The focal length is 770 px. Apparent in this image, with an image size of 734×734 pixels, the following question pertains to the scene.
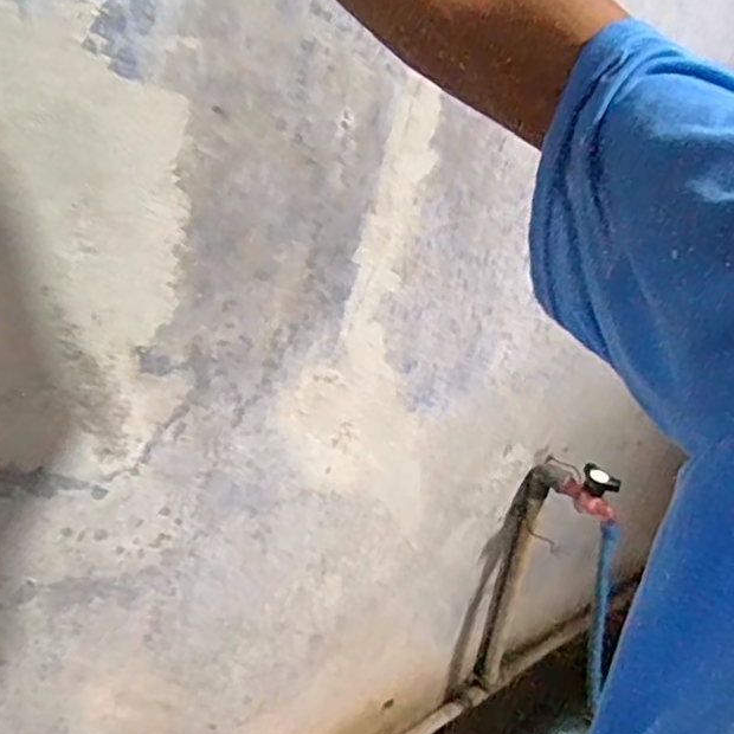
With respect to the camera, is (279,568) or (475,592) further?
(475,592)

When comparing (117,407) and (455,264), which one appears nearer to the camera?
(117,407)

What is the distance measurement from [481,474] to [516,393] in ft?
0.371

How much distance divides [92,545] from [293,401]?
206 mm

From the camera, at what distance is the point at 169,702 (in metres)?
0.814

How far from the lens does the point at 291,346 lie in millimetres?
662

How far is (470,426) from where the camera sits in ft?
2.900

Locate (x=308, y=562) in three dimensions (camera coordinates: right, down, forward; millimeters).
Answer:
(-63, 211, 827)

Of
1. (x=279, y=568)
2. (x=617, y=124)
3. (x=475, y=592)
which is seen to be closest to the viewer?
(x=617, y=124)

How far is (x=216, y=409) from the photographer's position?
2.130 feet

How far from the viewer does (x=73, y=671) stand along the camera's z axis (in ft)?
2.333

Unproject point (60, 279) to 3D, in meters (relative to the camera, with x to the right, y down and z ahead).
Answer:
(-0.204, -0.058, 0.514)

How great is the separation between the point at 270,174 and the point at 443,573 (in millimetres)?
641

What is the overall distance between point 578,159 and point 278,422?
1.443ft

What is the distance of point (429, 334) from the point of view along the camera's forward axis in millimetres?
759

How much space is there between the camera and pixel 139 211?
0.522 meters

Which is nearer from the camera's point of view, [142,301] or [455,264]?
[142,301]

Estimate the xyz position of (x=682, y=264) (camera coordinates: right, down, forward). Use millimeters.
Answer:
(118, -38, 283)

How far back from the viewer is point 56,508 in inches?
23.88

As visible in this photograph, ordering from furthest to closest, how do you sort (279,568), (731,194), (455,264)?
1. (279,568)
2. (455,264)
3. (731,194)

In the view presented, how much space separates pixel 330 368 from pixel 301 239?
5.46 inches

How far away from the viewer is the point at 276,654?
0.882m

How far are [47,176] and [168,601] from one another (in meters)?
0.427
